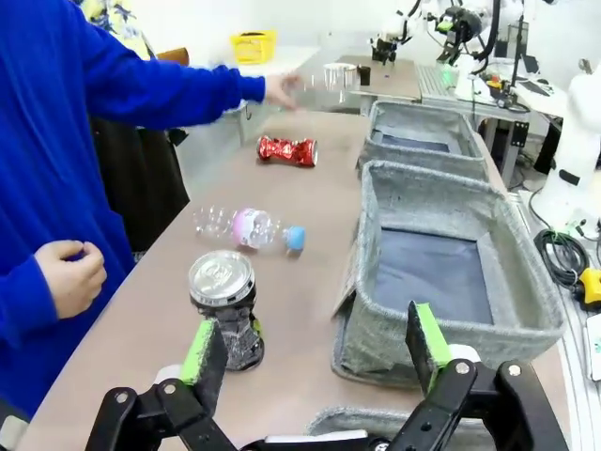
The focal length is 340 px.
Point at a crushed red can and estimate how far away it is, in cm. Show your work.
Pixel: (297, 152)
Edge pixels: (257, 149), (316, 153)
Span in pixels = √((316 - 257)² + (153 - 149)²) = 59 px
Real span ≈ 12.2 cm
Distance = focal length · real span / span in pixels = 340 · 12.2 / 59 = 70.3 cm
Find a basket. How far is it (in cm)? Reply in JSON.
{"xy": [254, 46], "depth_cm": 183.9}
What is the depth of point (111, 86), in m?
0.47
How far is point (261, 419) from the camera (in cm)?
29.5
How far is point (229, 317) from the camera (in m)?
0.28
